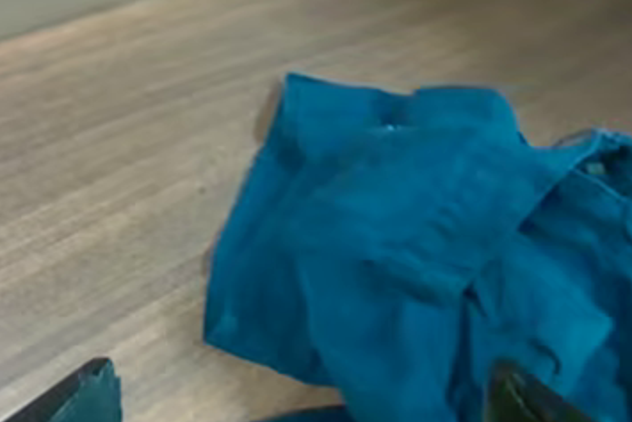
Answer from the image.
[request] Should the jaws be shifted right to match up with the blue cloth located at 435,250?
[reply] yes
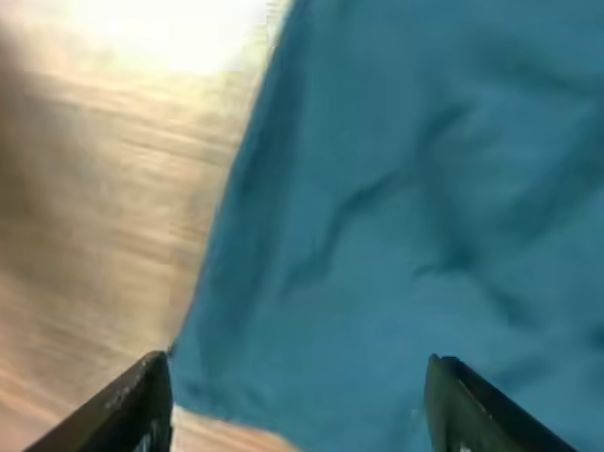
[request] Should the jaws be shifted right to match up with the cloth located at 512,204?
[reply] yes
